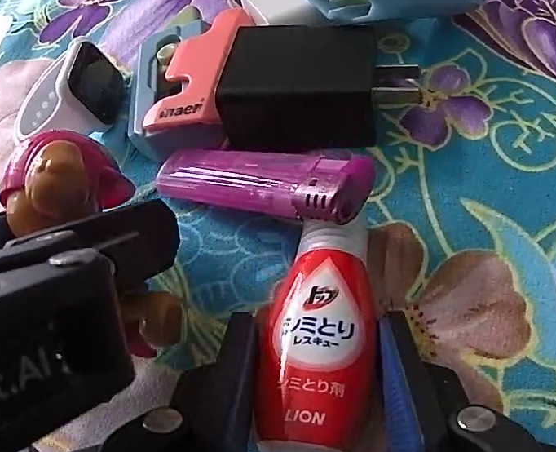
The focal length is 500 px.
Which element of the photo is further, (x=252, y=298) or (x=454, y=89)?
(x=454, y=89)

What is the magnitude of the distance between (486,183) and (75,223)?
11.9 centimetres

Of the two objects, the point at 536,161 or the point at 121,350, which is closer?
the point at 121,350

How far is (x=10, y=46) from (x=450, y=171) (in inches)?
11.34

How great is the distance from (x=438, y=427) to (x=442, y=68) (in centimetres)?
14.5

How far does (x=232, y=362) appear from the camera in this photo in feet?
0.32

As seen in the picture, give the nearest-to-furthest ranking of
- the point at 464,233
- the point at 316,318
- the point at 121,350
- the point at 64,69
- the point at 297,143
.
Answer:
1. the point at 121,350
2. the point at 316,318
3. the point at 464,233
4. the point at 297,143
5. the point at 64,69

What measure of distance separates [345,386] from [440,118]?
103 mm

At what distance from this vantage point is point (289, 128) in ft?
0.54

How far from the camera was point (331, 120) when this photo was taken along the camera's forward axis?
15.9 centimetres

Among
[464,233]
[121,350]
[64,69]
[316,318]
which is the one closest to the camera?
[121,350]

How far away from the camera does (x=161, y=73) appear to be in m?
0.20

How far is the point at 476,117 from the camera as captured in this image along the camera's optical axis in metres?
0.16

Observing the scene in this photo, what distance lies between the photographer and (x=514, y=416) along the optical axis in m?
0.11

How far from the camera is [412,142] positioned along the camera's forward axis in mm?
164

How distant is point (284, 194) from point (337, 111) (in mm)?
42

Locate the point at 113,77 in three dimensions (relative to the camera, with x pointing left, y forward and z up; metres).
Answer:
(0.078, 0.218, 0.068)

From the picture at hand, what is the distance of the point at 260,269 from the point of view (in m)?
0.15

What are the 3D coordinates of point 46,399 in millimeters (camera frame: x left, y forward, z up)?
(30, 57, -23)

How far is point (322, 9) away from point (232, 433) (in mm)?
146

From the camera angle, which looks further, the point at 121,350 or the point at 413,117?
the point at 413,117

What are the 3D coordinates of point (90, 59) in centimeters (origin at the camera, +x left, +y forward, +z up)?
(8.6, 20.5, 7.4)

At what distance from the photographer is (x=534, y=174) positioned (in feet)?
0.47
